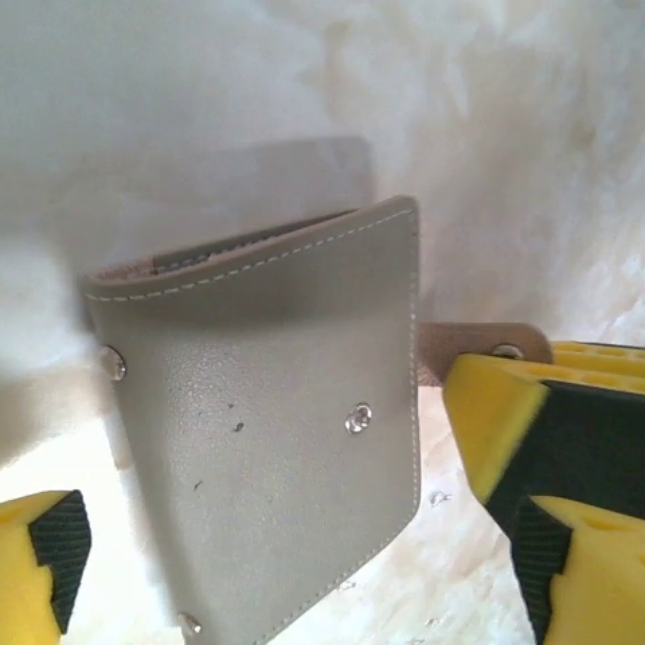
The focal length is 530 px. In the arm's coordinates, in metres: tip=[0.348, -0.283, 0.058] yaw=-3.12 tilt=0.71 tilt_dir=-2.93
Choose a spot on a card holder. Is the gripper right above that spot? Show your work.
Card holder: at (266, 445)
Going straight down, the gripper lands at: (220, 456)
Offset right in the image ≈ 0.012 m
Offset up in the image ≈ -0.001 m
Image right, in the arm's axes = (cos(yaw), sin(yaw)) = (cos(-3.12), sin(-3.12)) = (-1.000, -0.022)
Image up, in the arm's axes = (-sin(yaw), cos(yaw)) = (0.022, -1.000)
Move = offset right · image right + offset up · image up = 0.012 · (-1.000, -0.022) + (-0.001) · (0.022, -1.000) = (-0.012, 0.001) m
Target = tip + move = (0.348, -0.283) + (-0.012, 0.001) = (0.336, -0.282) m
Length of the move = √((-0.012)² + 0.001²) = 0.012 m
Lined up (within 0.02 m)? 0.012 < 0.02, so yes
